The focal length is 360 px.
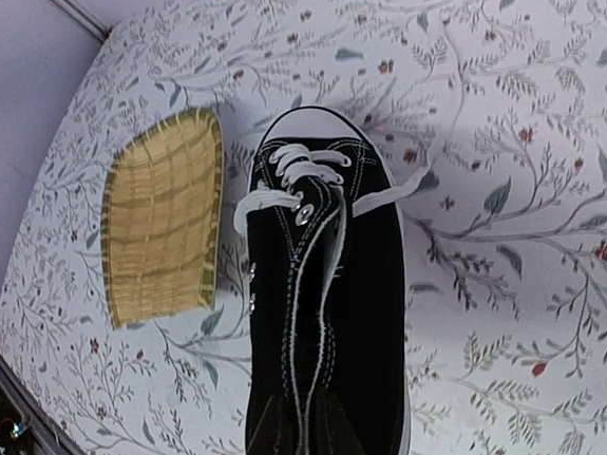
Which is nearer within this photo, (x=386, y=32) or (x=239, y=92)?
(x=386, y=32)

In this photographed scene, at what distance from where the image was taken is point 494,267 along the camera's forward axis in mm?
221

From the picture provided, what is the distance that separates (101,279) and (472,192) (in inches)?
15.36

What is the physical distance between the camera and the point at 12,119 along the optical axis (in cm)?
52.9

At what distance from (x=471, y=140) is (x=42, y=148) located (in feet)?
2.524

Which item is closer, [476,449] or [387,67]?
[476,449]

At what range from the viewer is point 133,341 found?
32.4 centimetres

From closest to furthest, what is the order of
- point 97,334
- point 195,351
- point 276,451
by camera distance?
point 276,451, point 195,351, point 97,334

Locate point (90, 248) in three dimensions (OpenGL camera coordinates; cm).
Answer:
(-26.8, -2.7, -39.8)

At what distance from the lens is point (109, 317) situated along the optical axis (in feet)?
1.144

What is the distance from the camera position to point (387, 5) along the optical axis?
33.1 cm

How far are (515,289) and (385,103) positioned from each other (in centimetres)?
18.5

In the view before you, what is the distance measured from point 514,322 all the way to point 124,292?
32.9 cm

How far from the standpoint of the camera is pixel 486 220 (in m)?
0.232

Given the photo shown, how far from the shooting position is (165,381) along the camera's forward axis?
11.63 inches

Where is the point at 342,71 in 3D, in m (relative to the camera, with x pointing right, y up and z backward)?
(0.038, 0.151, -0.325)

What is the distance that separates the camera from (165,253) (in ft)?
1.054
